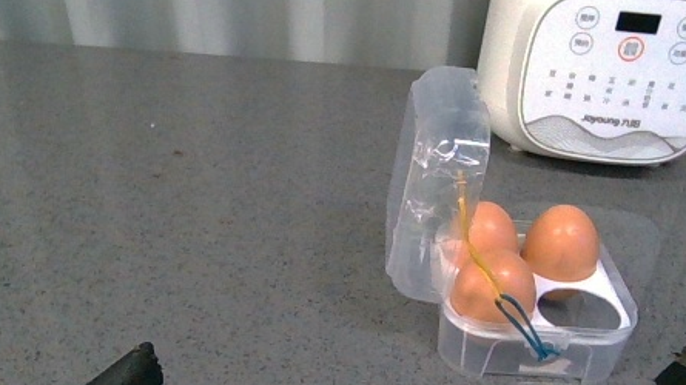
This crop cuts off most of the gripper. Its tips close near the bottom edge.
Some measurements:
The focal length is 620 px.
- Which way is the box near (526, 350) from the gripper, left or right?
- Right.
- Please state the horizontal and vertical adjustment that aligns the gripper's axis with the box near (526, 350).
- 3.0 in to the right / 5.2 in down.
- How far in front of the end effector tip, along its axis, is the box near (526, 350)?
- Approximately 6.2 in.
